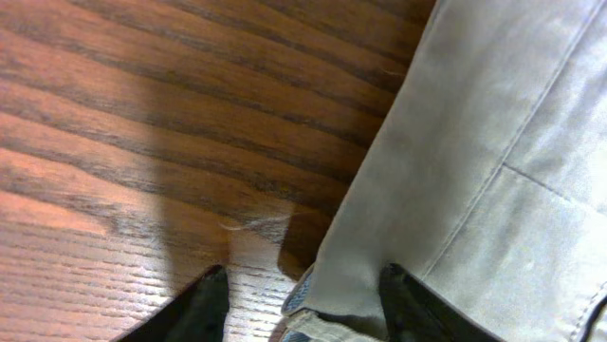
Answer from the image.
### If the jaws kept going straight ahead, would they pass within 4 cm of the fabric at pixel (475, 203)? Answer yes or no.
no

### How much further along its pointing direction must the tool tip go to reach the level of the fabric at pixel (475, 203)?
Around 1.6 cm to go.

